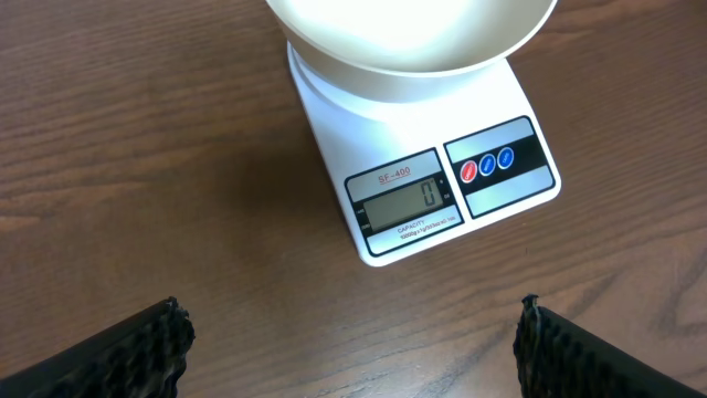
gripper lateral delta to the round buttons @ (x=487, y=164) (m; use signs: + is right) = 0.091
left or right from the jaws to the display @ (x=403, y=205) = right
forward reach from the jaw tips to the round buttons @ (x=487, y=164) (m) = 0.162
